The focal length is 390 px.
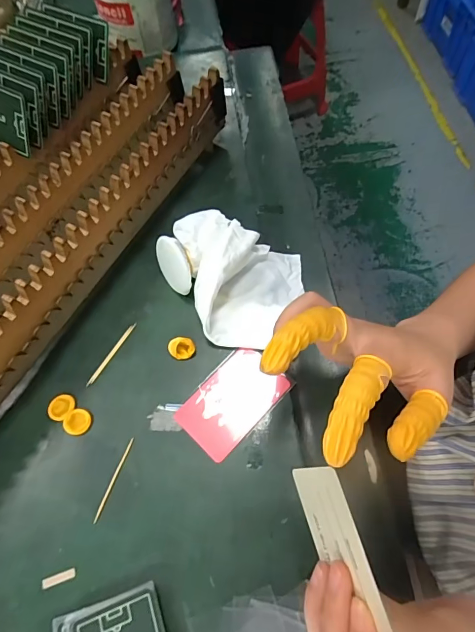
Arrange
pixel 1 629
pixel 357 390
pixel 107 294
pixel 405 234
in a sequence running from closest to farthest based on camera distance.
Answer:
pixel 357 390 < pixel 1 629 < pixel 107 294 < pixel 405 234

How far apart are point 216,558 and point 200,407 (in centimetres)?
10.7

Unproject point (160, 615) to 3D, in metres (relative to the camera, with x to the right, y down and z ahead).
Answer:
(-0.050, 0.197, 0.262)

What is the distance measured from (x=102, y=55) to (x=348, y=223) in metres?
1.053

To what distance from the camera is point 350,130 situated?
4.748 feet

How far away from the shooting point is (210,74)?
37.0 centimetres

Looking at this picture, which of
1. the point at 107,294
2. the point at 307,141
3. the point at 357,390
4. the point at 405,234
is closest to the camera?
the point at 357,390

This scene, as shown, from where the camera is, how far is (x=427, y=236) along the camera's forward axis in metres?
1.263

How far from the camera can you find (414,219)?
4.248 ft

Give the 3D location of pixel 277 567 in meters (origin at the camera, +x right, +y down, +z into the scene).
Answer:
(0.028, 0.174, 0.272)

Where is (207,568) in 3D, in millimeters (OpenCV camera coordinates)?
(-20, 175, 275)

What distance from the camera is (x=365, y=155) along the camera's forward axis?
1402mm

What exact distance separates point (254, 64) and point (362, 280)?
82.2 cm

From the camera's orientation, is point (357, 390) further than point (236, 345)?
No

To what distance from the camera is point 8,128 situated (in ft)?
1.154

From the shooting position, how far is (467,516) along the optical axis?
304mm

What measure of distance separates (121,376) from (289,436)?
0.150 metres

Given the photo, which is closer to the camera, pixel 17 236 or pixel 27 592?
pixel 27 592

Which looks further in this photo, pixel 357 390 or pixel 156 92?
pixel 156 92

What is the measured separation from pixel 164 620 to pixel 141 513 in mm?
67

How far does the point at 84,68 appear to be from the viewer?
1.237ft

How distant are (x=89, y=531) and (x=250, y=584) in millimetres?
122

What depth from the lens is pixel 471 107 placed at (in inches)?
55.88
